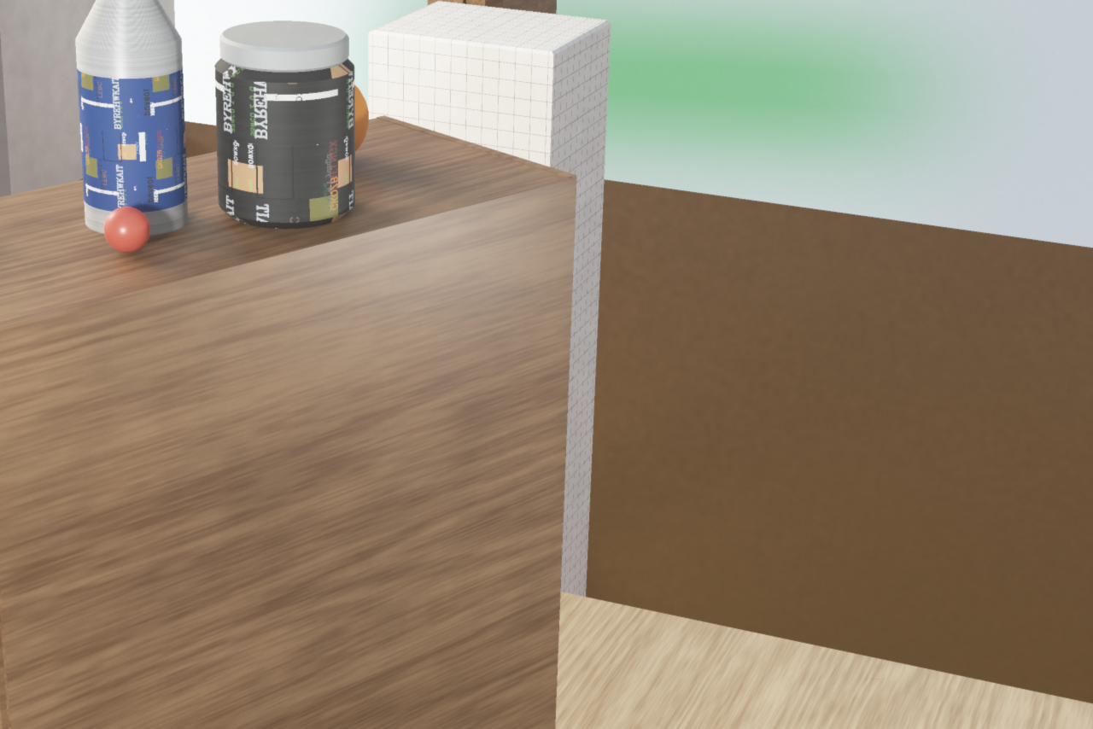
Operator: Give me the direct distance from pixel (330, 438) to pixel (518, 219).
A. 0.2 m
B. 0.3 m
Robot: A. 0.2 m
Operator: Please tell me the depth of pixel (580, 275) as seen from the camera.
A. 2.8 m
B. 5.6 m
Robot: A. 2.8 m
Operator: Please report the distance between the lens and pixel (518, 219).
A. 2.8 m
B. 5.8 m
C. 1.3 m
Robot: C. 1.3 m
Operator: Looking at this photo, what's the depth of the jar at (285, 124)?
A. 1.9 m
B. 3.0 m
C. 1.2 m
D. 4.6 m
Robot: C. 1.2 m
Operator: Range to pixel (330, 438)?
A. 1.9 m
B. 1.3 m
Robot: B. 1.3 m
